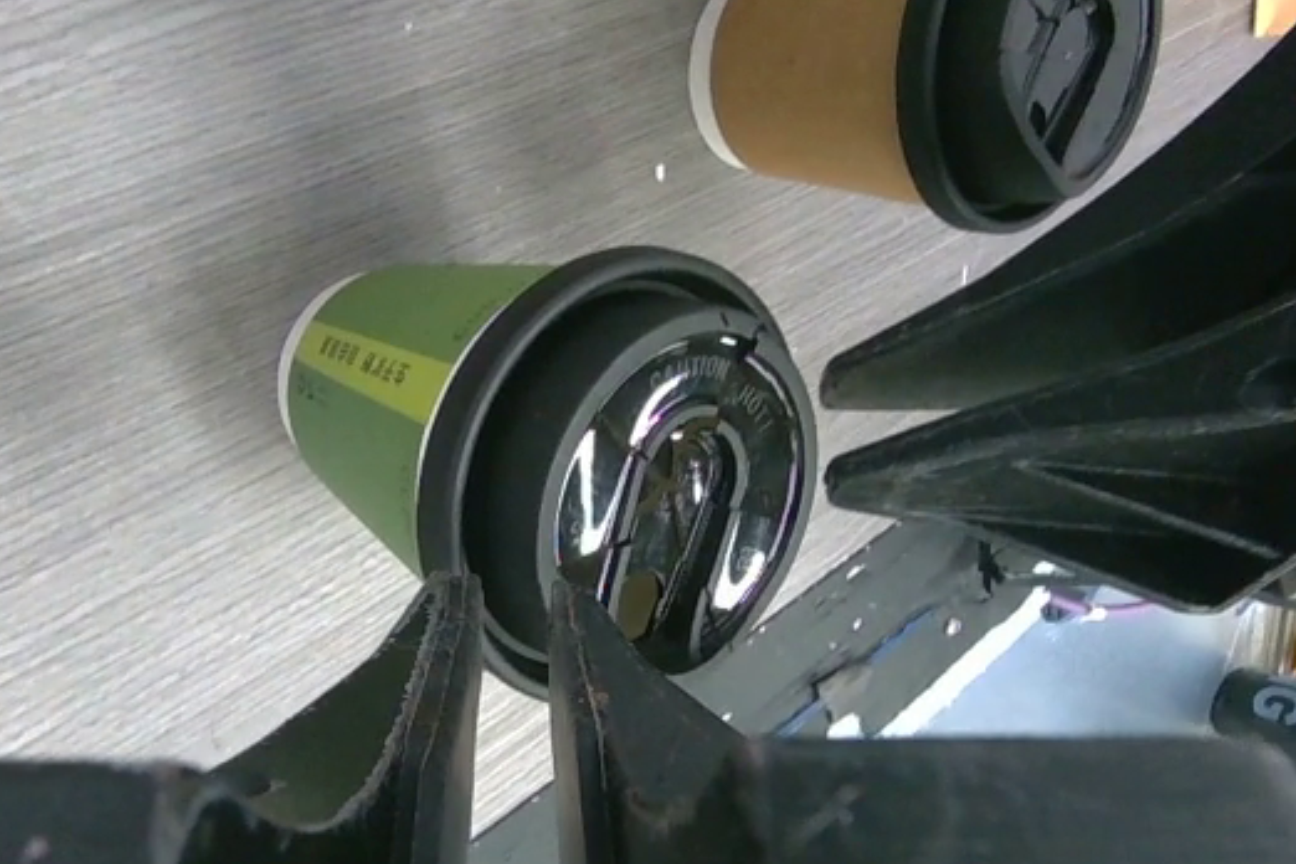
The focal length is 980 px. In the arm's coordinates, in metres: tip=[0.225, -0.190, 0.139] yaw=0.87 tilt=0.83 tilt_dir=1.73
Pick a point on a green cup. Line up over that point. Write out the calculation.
Green cup: pixel (592, 420)
Spot straight below the gripper: (415, 535)
Error right in the image ≈ 0.023 m
Error up in the image ≈ 0.022 m
Image right, in the arm's axes = (cos(yaw), sin(yaw)) = (cos(0.87), sin(0.87)) = (0.645, 0.764)
Image up, in the arm's axes = (-sin(yaw), cos(yaw)) = (-0.764, 0.645)
Move = error right * image right + error up * image up = 0.023 * (0.645, 0.764) + 0.022 * (-0.764, 0.645) = (-0.002, 0.032) m
Goal = tip + move = (0.225, -0.190) + (-0.002, 0.032) = (0.223, -0.158) m
Distance to move = sqrt((-0.002)^2 + 0.032^2) = 0.032 m
Lined up to begin with (within 0.02 m)? 0.032 >= 0.02, so no
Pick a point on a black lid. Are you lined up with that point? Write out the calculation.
Black lid: pixel (1029, 48)
Spot straight below the gripper: (415, 535)
Error right in the image ≈ 0.166 m
Error up in the image ≈ 0.092 m
Image right, in the arm's axes = (cos(yaw), sin(yaw)) = (cos(0.87), sin(0.87)) = (0.645, 0.764)
Image up, in the arm's axes = (-sin(yaw), cos(yaw)) = (-0.764, 0.645)
Move = error right * image right + error up * image up = 0.166 * (0.645, 0.764) + 0.092 * (-0.764, 0.645) = (0.037, 0.186) m
Goal = tip + move = (0.225, -0.190) + (0.037, 0.186) = (0.262, -0.004) m
Distance to move = sqrt(0.037^2 + 0.186^2) = 0.190 m
Lined up (within 0.02 m)? 0.190 >= 0.02, so no
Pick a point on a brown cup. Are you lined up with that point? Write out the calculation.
Brown cup: pixel (885, 60)
Spot straight below the gripper: (415, 535)
Error right in the image ≈ 0.141 m
Error up in the image ≈ 0.089 m
Image right, in the arm's axes = (cos(yaw), sin(yaw)) = (cos(0.87), sin(0.87)) = (0.645, 0.764)
Image up, in the arm's axes = (-sin(yaw), cos(yaw)) = (-0.764, 0.645)
Move = error right * image right + error up * image up = 0.141 * (0.645, 0.764) + 0.089 * (-0.764, 0.645) = (0.023, 0.165) m
Goal = tip + move = (0.225, -0.190) + (0.023, 0.165) = (0.248, -0.025) m
Distance to move = sqrt(0.023^2 + 0.165^2) = 0.167 m
Lined up (within 0.02 m)? 0.167 >= 0.02, so no
